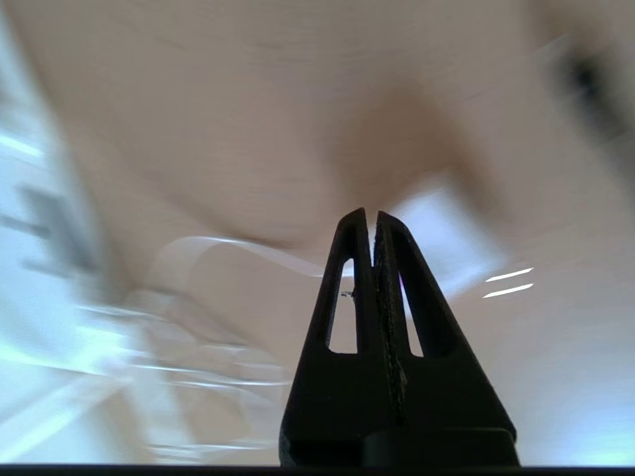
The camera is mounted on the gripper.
What's the length of the vector from the spot at (301, 32) to the spot at (45, 203)?
[A] 20.6 cm
[B] 7.4 cm
[C] 34.5 cm
[D] 12.3 cm
A
What's the length of the vector from the spot at (131, 85) to the spot at (453, 28)?
[A] 9.2 cm
[B] 16.3 cm
[C] 5.2 cm
[D] 28.7 cm
B
What's the length of the vector from the spot at (235, 295) to the spot at (148, 252)?
[A] 20.9 cm
[B] 6.2 cm
[C] 38.3 cm
[D] 11.4 cm
B
What distance separates the spot at (131, 85) from the camera?
[A] 10.4 cm
[B] 15.4 cm
[C] 22.9 cm
C
Is the distance from the camera to the spot at (148, 252) greater than the distance to the spot at (453, 28)?
[A] No
[B] Yes
B
How far from the camera would you say the spot at (301, 32) is?
[A] 18.5 cm
[B] 10.5 cm
[C] 32.4 cm
[D] 6.0 cm
A
Is the spot at (235, 295) farther from the camera than the spot at (522, 92), or is it the other way around?
[A] the spot at (522, 92)
[B] the spot at (235, 295)
B
How far away does the spot at (45, 203) sit from the point where this was shot?
[A] 16.3 cm
[B] 49.2 cm
[C] 85.4 cm
[D] 28.4 cm
D
